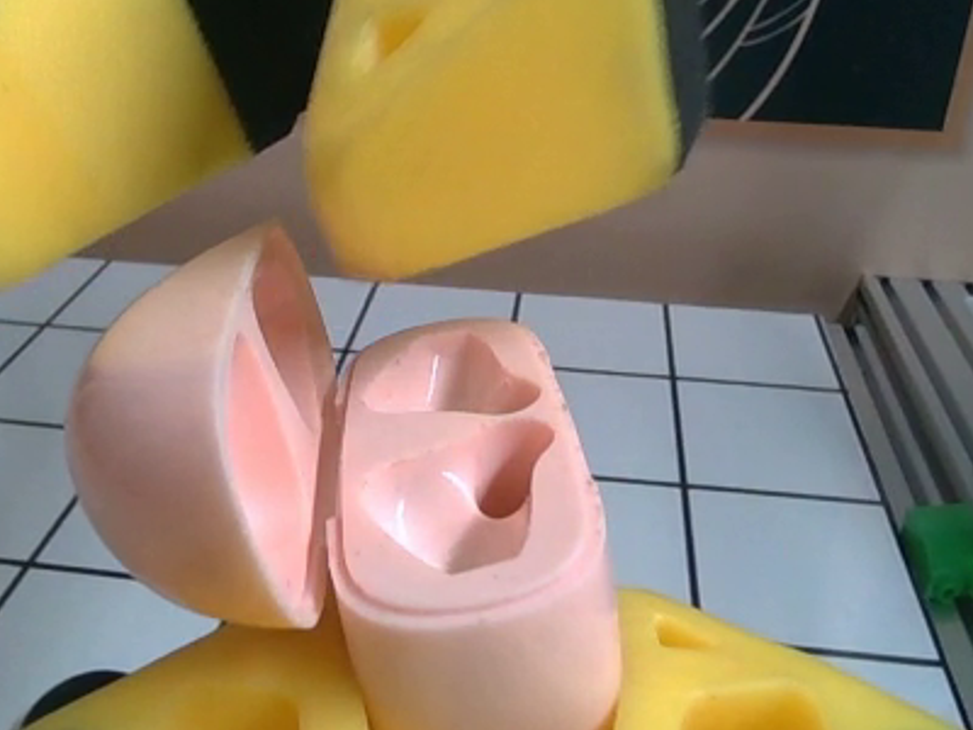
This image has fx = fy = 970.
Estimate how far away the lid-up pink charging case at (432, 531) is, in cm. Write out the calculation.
True size ≈ 4.7 cm
Endpoints: (136, 302), (619, 675)
Apparent size = √((619 − 136)² + (675 − 302)²) = 610 px
Depth = focal length × true size / apparent size = 970 × 4.7 / 610 = 7.5 cm
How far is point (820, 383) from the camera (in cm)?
57.5
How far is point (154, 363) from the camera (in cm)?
6.8
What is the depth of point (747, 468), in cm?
50.4
